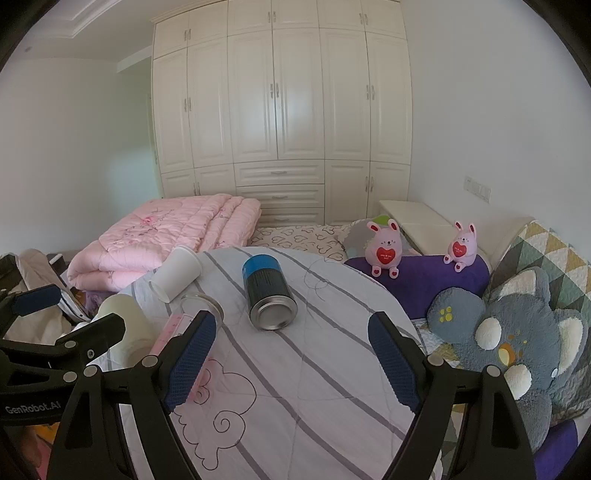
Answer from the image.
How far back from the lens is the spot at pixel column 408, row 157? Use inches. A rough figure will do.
71

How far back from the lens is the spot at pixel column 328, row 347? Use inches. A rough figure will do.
11

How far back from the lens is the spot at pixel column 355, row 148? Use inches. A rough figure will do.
72

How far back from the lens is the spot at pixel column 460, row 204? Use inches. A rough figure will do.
45

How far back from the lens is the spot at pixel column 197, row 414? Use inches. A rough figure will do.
7

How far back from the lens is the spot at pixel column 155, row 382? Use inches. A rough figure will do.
2

